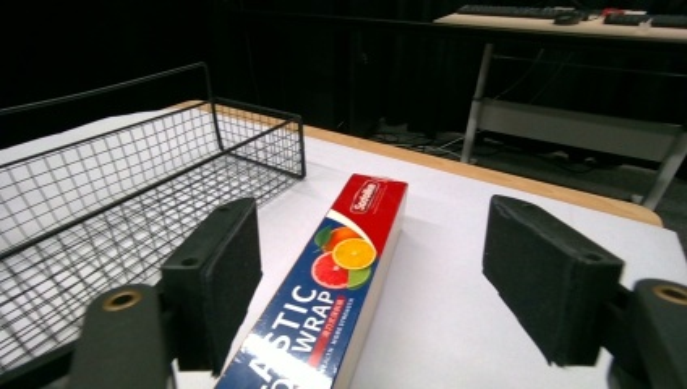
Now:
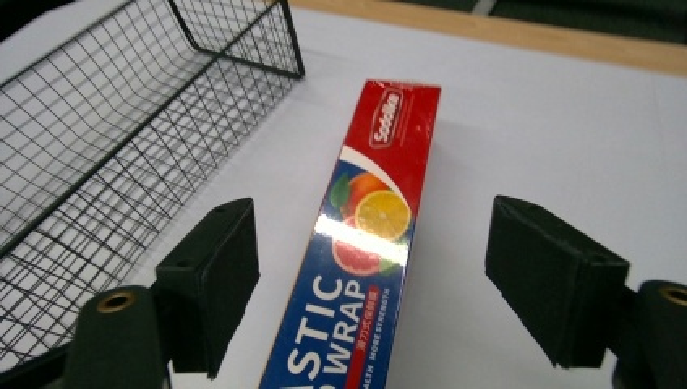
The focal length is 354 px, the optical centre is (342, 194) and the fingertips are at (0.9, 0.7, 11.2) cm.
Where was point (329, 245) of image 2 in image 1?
[309, 267]
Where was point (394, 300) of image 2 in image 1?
[357, 306]
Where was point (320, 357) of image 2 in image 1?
[290, 339]
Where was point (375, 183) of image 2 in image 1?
[350, 234]
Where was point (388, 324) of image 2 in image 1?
[349, 322]
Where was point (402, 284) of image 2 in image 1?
[365, 297]
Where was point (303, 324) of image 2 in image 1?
[280, 317]
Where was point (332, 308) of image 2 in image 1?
[306, 308]
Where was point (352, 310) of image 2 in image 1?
[321, 310]
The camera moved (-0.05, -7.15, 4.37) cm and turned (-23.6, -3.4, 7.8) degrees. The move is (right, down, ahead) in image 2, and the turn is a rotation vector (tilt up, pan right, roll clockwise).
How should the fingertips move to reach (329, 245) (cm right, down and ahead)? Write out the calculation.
In image 1: (309, 267)
Lens distortion: small
Without the rotation = (309, 267) rotated by (23.6, 3.4, -7.8) degrees = (330, 122)
Parallax in y = 122 − 245 = -123 px
Pixels from centre = 122 − 194 = -72 px
Depth = (focal length × move down − pixels from centre × move ahead) ÷ parallax = (354 × (-7.15) − (-72) × 4.37) ÷ (-123) = (-2531.1 − (-314.64)) ÷ (-123) = -2216.46 ÷ (-123) = 18.0 cm
Right of the camera = (x − centre x) × depth ÷ focal length = (329 − 342) × 18.0 ÷ 354 = -0.7 cm
Down from the camera = (y − centre y) × depth ÷ focal length = (245 − 194) × 18.0 ÷ 354 = 2.6 cm
From the fingertips = (right, down, depth) − fingertips = (-0.7, 2.6, 18.0) − (0.9, 0.7, 11.2) = (-1.6, 1.9, 6.8) cm
Would closing now pinch that exact spot? no
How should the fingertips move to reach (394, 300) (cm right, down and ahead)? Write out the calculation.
In image 1: (357, 306)
Lens distortion: small
Without the rotation = (357, 306) rotated by (23.6, 3.4, -7.8) degrees = (382, 153)
Parallax in y = 153 − 300 = -147 px
Pixels from centre = 153 − 194 = -41 px
Depth = (focal length × move down − pixels from centre × move ahead) ÷ parallax = (354 × (-7.15) − (-41) × 4.37) ÷ (-147) = (-2531.1 − (-179.17)) ÷ (-147) = -2351.93 ÷ (-147) = 16.0 cm
Right of the camera = (x − centre x) × depth ÷ focal length = (394 − 342) × 16.0 ÷ 354 = 2.4 cm
Down from the camera = (y − centre y) × depth ÷ focal length = (300 − 194) × 16.0 ÷ 354 = 4.8 cm
From the fingertips = (right, down, depth) − fingertips = (2.4, 4.8, 16.0) − (0.9, 0.7, 11.2) = (1.5, 4.1, 4.8) cm
Would closing now pinch that exact spot? no
